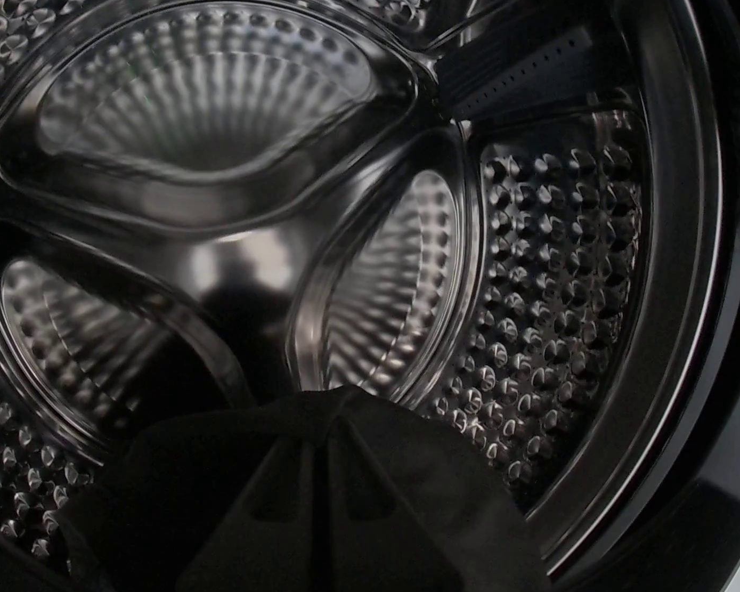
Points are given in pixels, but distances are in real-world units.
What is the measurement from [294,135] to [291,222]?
0.07 m

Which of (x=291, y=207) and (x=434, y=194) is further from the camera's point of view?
(x=434, y=194)

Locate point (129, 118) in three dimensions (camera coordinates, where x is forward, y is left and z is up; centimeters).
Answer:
(12.6, 16.9, 12.8)

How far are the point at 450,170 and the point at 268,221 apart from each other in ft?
0.66

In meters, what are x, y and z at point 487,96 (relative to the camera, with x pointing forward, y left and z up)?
(0.165, -0.090, 0.137)

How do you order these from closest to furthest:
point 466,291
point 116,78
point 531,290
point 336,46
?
point 116,78
point 336,46
point 531,290
point 466,291

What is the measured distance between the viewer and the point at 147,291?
5.86 inches

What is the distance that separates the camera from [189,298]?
0.524 feet

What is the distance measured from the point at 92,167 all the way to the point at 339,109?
0.639 feet

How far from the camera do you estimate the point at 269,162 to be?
0.17 metres

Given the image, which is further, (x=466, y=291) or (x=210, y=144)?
(x=466, y=291)

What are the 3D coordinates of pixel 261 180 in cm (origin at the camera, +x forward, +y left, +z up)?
(16.3, 7.0, 7.7)

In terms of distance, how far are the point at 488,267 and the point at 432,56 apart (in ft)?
0.70

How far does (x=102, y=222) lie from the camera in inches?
4.89

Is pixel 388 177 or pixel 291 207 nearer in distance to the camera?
pixel 291 207

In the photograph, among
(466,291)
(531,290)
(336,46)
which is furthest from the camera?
(466,291)

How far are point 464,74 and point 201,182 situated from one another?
0.694 ft

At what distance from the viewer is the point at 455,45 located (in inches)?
6.96

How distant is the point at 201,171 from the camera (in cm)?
14.9

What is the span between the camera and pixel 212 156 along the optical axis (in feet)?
0.50

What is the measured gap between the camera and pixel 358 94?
20.5cm

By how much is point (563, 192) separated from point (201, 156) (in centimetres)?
27.8

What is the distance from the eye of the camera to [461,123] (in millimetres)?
252
